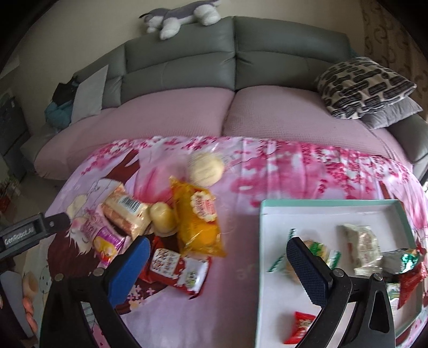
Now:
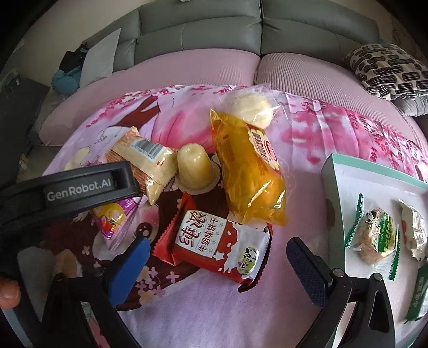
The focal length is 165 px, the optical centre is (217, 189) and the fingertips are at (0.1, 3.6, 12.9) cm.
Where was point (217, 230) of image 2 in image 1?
[174, 261]
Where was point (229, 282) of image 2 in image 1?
[186, 294]
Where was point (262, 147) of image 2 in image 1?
[201, 206]
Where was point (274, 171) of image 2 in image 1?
[207, 223]
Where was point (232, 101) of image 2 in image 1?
[189, 162]
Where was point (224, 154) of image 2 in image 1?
[176, 212]
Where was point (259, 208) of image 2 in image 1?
[198, 248]
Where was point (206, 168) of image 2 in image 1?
[170, 219]
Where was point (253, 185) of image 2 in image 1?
[191, 235]
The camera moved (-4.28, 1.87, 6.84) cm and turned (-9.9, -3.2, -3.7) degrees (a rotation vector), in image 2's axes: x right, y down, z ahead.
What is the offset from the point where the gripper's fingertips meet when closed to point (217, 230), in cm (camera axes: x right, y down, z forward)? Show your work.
Same point in image 1: (174, 261)
Lens distortion: too large to triangulate
Depth ≈ 11.3 cm
Right of the camera = (x − centre x) × depth / focal length = (217 − 217) × 11.3 / 165 = 0.0 cm
Down from the camera = (y − centre y) × depth / focal length = (230 − 189) × 11.3 / 165 = 2.8 cm
From the fingertips = (right, down, depth) − fingertips = (0.0, 2.8, 11.3) − (0.1, 3.6, 12.9) = (-0.1, -0.8, -1.6) cm
Would the fingertips close on that exact spot? maybe
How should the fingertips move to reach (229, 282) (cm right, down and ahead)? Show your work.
Same point in image 1: (186, 294)
Lens distortion: too large to triangulate
Depth ≈ 11.3 cm
Right of the camera ≈ 1.0 cm
Down from the camera ≈ 7.2 cm
From the fingertips = (right, down, depth) − fingertips = (1.0, 7.2, 11.3) − (0.1, 3.6, 12.9) = (0.9, 3.6, -1.6) cm
Would the fingertips close on that exact spot? no
